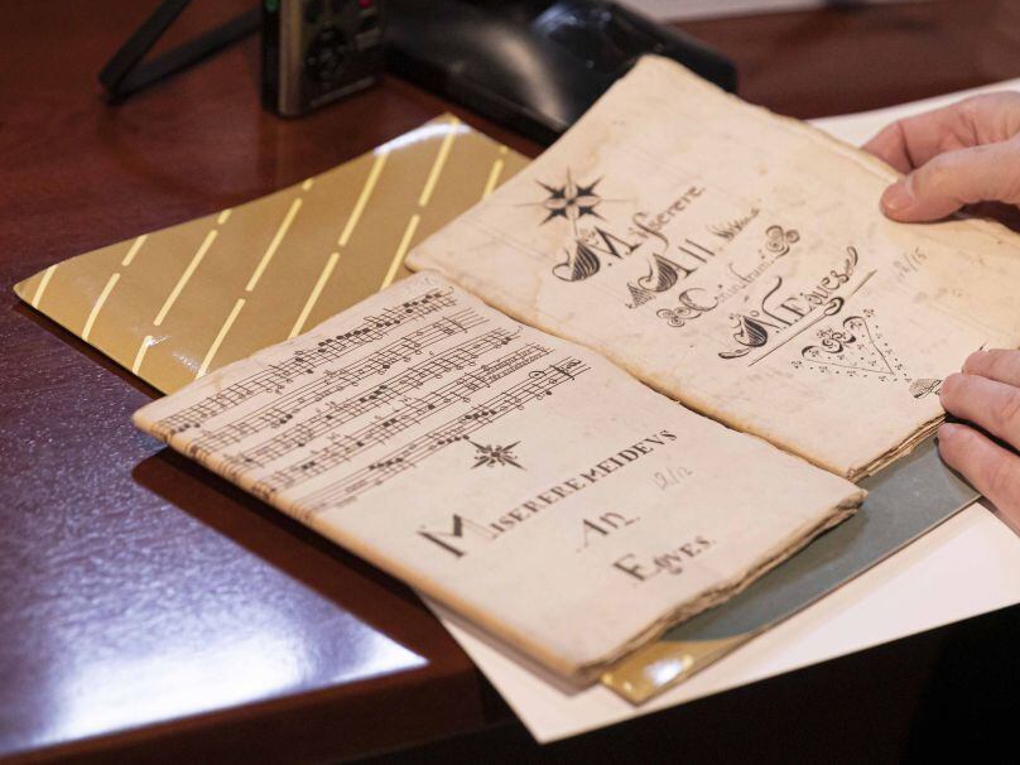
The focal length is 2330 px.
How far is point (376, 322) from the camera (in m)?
0.765
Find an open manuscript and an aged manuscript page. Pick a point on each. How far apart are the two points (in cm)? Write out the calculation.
Open manuscript: pixel (598, 373), depth ≈ 75.5 cm
Aged manuscript page: pixel (500, 471), depth ≈ 70.9 cm
Difference across the image ≈ 4.0 cm
Depth difference = 75.5 − 70.9 = 4.6 cm
Total distance = √(difference across the image² + depth difference²) = √(4.0² + 4.6²) = 6.1 cm
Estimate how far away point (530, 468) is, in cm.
71.1
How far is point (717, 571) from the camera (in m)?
0.683
